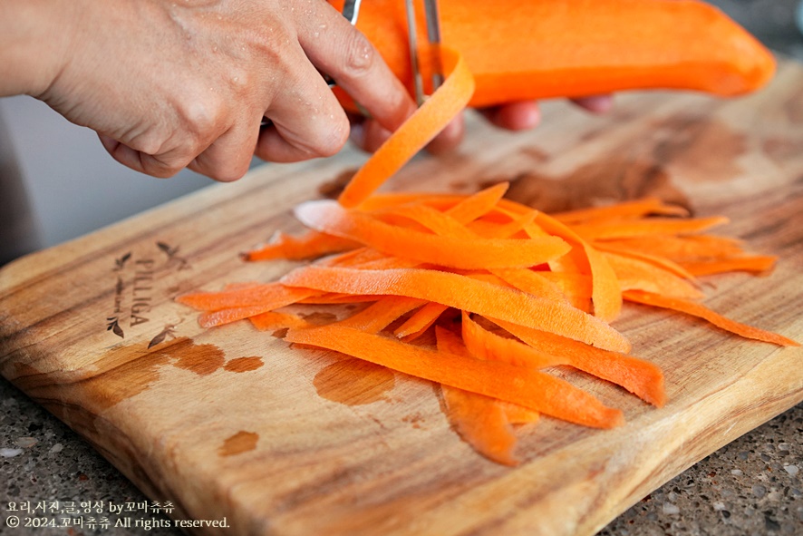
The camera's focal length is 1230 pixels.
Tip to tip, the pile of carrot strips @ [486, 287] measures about 230 mm.
